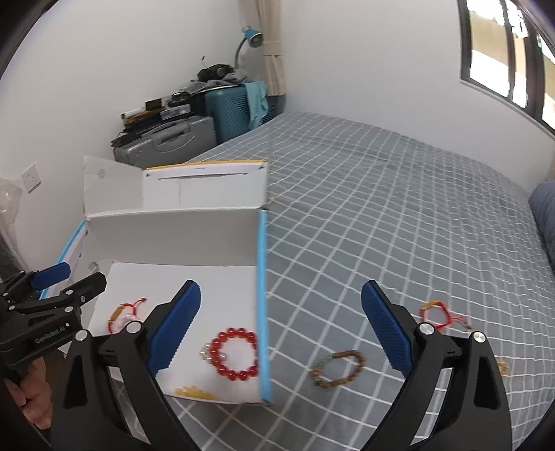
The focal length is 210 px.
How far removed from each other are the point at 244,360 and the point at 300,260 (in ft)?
0.640

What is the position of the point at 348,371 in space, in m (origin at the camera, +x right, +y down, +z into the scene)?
(0.083, 0.185, 0.217)

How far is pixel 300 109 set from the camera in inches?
45.07

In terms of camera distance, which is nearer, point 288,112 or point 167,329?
point 167,329

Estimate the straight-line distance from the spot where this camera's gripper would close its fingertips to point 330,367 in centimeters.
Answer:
18.1

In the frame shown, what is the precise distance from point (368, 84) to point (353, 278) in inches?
39.48

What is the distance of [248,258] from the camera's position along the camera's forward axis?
34.1 cm

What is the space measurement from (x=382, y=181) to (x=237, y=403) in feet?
2.231

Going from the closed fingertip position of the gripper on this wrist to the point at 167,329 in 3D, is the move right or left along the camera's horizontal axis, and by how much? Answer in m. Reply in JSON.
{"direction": "left", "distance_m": 0.048}

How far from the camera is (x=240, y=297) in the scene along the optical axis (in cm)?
30.9

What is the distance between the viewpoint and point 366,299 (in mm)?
101

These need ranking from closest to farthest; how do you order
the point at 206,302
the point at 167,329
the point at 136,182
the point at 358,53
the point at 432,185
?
the point at 167,329, the point at 206,302, the point at 136,182, the point at 432,185, the point at 358,53

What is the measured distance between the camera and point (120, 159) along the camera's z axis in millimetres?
621

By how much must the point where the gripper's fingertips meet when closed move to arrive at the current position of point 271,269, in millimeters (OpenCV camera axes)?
(-20, 37, 224)

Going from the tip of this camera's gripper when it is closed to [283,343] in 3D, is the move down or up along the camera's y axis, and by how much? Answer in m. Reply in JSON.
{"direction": "down", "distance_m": 0.121}

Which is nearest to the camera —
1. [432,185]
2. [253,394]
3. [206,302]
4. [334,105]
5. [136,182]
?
[253,394]

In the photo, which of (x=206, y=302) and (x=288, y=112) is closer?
(x=206, y=302)

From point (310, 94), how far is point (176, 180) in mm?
951

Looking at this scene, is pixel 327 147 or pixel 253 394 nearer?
pixel 253 394

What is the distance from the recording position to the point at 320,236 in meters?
0.425

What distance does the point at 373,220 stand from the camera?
0.470m

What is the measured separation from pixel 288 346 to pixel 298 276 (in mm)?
121

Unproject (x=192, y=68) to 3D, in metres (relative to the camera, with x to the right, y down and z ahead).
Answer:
(-0.484, -0.838, 0.836)

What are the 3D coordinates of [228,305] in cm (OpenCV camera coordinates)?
(-8.1, 11.9, 29.6)

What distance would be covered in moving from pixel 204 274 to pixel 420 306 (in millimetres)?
368

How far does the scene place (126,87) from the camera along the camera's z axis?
60.9cm

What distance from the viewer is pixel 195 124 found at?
0.786 meters
